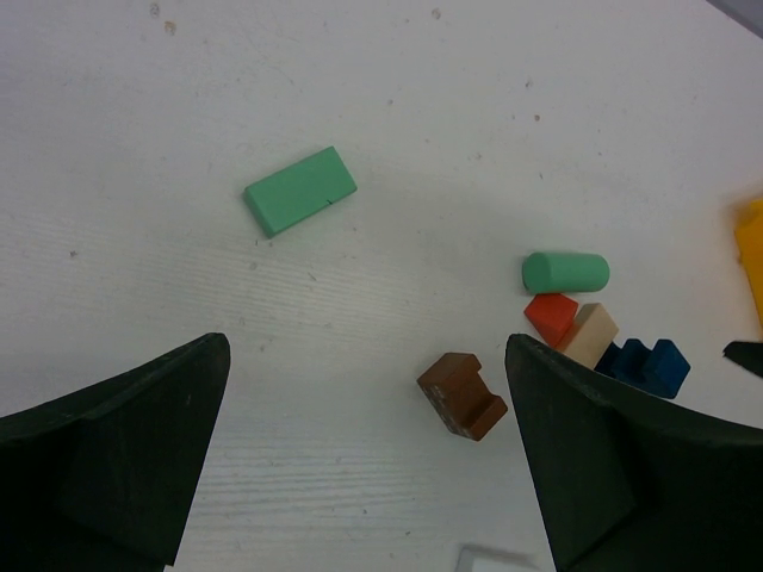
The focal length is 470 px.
**Question:** When the brown notched wooden block at column 451, row 384 is spotted after the green block at column 290, row 196 during a straight side-to-side glance across the photo, toward which side, left or right, is the glance moving?
Options: right | left
**Answer:** right

**Question:** Which sideways nudge to the green block at column 290, row 196 is the risky one with the brown notched wooden block at column 451, row 384 nearby, right or left from the camera's view?
Options: left | right
**Answer:** right

**Question:** Suppose the photo is turned upside down. Does the brown notched wooden block at column 451, row 384 end up nearer the top than the green block at column 290, row 196?
Options: no | yes
**Answer:** yes

